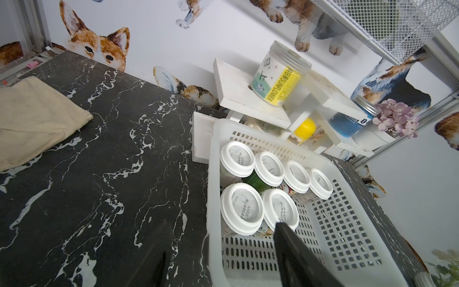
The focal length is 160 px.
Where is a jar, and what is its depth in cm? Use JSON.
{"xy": [282, 68], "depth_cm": 28.1}
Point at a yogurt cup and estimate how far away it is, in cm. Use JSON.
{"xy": [241, 203], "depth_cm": 24.3}
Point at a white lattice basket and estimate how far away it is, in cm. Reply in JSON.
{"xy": [337, 230], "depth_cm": 35.6}
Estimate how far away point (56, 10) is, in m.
0.368
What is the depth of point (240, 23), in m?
0.398
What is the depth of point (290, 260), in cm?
7.5
